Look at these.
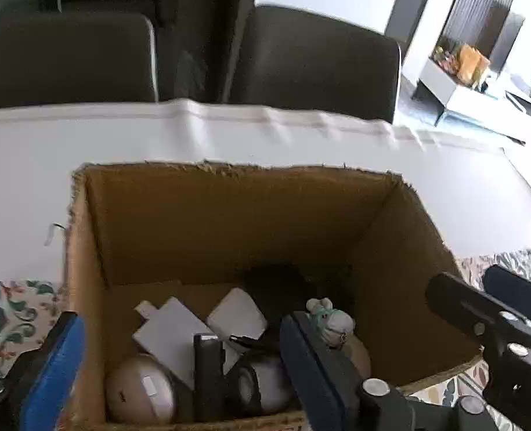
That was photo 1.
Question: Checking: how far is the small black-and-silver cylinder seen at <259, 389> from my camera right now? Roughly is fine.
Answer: 242 mm

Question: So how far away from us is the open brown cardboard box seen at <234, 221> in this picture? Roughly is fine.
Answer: 254 mm

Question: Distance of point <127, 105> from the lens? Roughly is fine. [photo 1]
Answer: 479 mm

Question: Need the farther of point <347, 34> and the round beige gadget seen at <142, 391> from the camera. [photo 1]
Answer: point <347, 34>

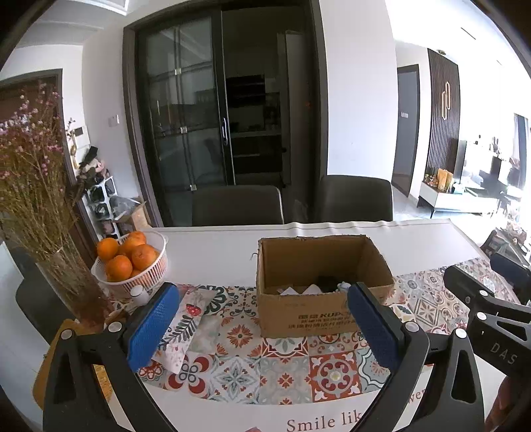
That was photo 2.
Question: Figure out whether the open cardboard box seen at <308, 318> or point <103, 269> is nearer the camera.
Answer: the open cardboard box seen at <308, 318>

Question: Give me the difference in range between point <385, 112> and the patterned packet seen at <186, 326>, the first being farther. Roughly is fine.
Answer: 815 mm

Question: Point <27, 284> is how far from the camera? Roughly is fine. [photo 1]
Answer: 274 mm

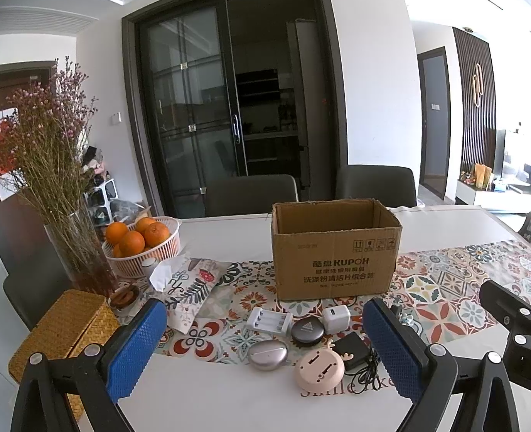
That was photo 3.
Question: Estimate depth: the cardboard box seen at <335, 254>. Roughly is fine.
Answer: 384 mm

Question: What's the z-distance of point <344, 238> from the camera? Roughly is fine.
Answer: 369 mm

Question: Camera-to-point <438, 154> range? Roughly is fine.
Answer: 2960 mm

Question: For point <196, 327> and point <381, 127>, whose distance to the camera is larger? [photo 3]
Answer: point <381, 127>

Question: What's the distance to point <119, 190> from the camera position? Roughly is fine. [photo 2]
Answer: 1550 mm

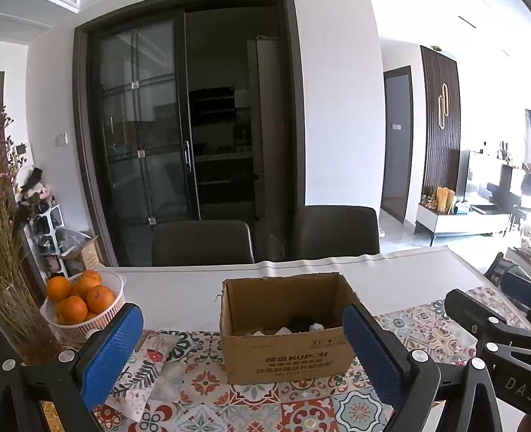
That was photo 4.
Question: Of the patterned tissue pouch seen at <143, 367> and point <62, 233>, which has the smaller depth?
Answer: the patterned tissue pouch seen at <143, 367>

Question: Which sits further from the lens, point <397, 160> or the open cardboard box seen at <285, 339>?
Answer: point <397, 160>

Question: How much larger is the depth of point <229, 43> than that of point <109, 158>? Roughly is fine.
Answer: 926 mm

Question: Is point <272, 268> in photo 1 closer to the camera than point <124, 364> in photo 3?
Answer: no

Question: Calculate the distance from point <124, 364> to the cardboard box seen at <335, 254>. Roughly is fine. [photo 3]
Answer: 363 mm

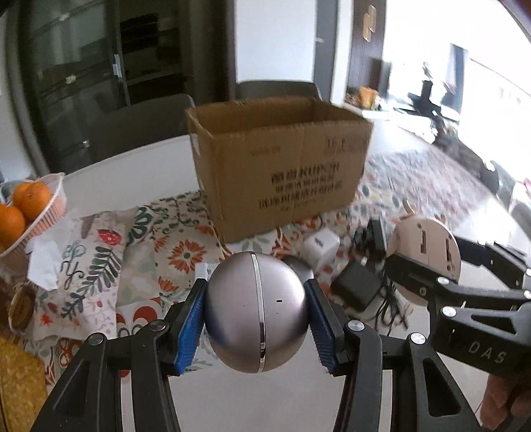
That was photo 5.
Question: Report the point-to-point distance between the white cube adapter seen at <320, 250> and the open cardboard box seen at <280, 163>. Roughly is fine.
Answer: 105 mm

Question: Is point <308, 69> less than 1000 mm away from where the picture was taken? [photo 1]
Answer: yes

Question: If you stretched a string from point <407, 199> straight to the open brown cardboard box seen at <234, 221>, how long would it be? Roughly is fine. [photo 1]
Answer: 133 mm

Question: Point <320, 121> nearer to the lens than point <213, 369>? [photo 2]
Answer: no

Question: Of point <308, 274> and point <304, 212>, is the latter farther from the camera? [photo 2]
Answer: yes

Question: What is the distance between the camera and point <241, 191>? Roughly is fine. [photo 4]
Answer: 3416 mm

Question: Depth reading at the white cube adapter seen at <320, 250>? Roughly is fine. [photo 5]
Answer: 240 mm

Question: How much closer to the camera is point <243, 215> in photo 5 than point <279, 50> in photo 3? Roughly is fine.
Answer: 1356 mm

